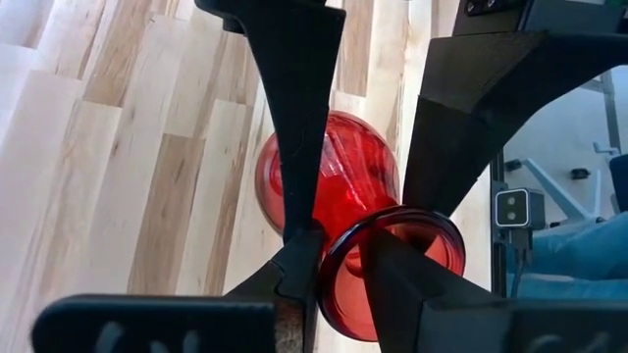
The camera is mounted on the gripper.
<question>Is the spot at pixel (36, 223) at less than 20cm from the camera?</question>
<answer>no</answer>
<question>From the camera, how far is the spot at pixel (299, 229)?</question>
<answer>That's 9.9cm.</answer>
<question>I need to know which is nearer the camera, the spot at pixel (251, 260) or the spot at pixel (289, 219).</question>
<answer>The spot at pixel (289, 219) is closer.</answer>
